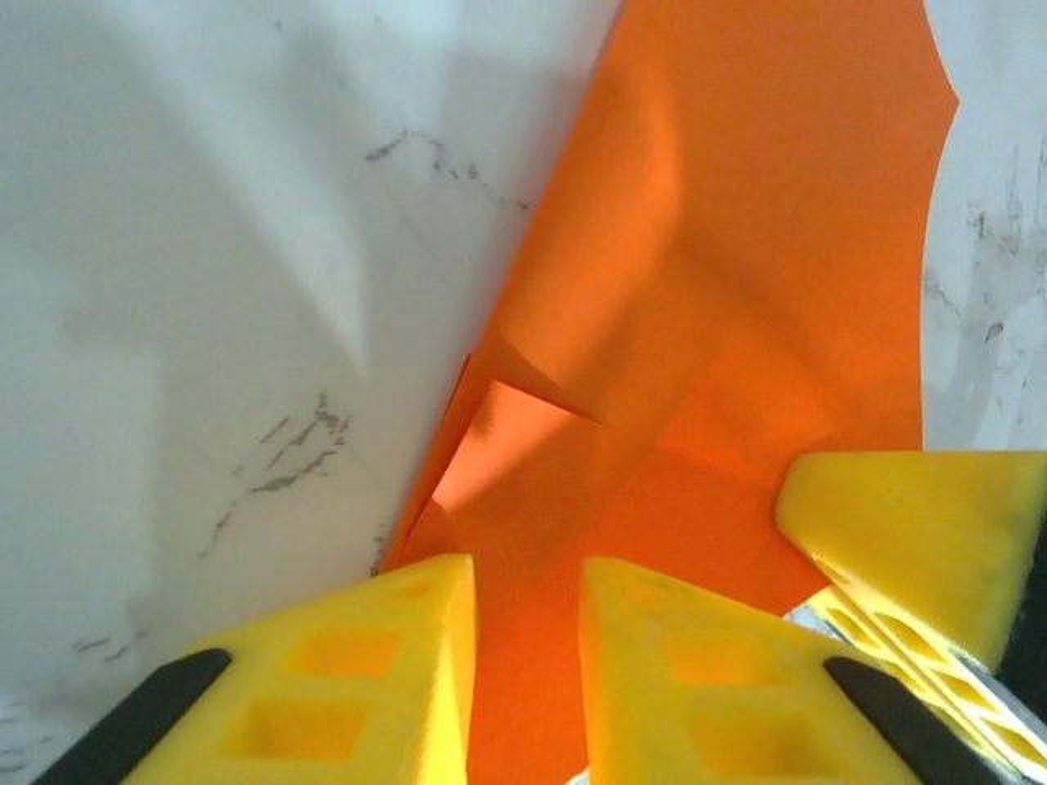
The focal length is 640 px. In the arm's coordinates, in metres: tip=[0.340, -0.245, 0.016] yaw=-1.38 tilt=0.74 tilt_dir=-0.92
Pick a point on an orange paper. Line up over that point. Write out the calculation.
Orange paper: at (738, 277)
Where the gripper would land: (518, 583)
Error right in the picture ~ 0.050 m
Error up in the picture ~ 0.045 m
Picture right, in the arm's axes = (cos(yaw), sin(yaw)) = (cos(-1.38), sin(-1.38)) = (0.190, -0.982)
Picture up, in the arm's axes = (-sin(yaw), cos(yaw)) = (0.982, 0.190)
Move = error right * picture right + error up * picture up = 0.050 * (0.190, -0.982) + 0.045 * (0.982, 0.190) = (0.054, -0.041) m
Target = tip + move = (0.340, -0.245) + (0.054, -0.041) = (0.394, -0.286) m
Length of the move = sqrt(0.054**2 + (-0.041)**2) = 0.068 m
Lined up to begin with (within 0.02 m)? 0.068 >= 0.02, so no
